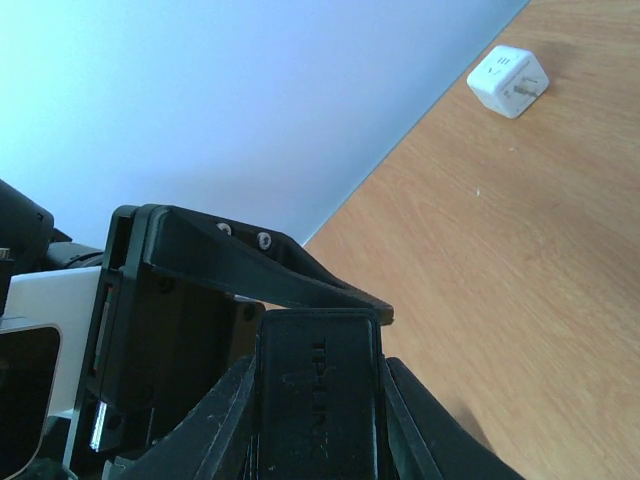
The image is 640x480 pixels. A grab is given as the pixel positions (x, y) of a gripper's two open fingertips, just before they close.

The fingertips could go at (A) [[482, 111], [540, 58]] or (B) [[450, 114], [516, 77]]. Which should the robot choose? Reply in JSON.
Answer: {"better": "A", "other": "finger_hits_object"}

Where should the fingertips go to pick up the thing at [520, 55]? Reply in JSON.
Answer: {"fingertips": [[474, 102], [546, 59]]}

